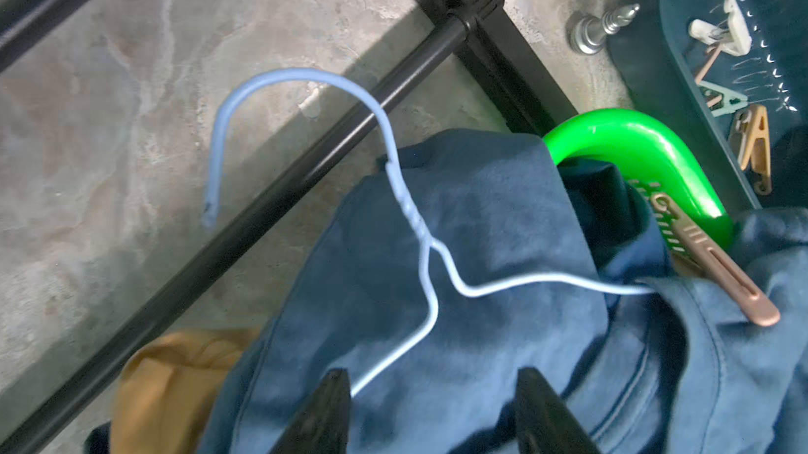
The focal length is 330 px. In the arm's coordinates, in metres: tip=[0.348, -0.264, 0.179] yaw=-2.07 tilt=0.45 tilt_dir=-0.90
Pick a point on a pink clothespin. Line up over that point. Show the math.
Pink clothespin: pixel (724, 268)
Spot straight below the gripper: (415, 326)
Gap right in the picture ≈ 0.167 m
Gap up in the picture ≈ 0.007 m
Picture right, in the arm's axes = (cos(yaw), sin(yaw)) = (cos(-2.07), sin(-2.07)) = (-0.479, -0.878)
Picture up, in the arm's axes = (-sin(yaw), cos(yaw)) = (0.878, -0.479)
Move = gap right · picture right + gap up · picture up = 0.167 · (-0.479, -0.878) + 0.007 · (0.878, -0.479) = (-0.074, -0.150) m
New position = tip + move = (0.348, -0.264) + (-0.074, -0.150) = (0.274, -0.414) m
Length of the move = √((-0.074)² + (-0.150)²) = 0.167 m
Lined up to begin with (within 0.02 m)? 0.167 ≥ 0.02, so no
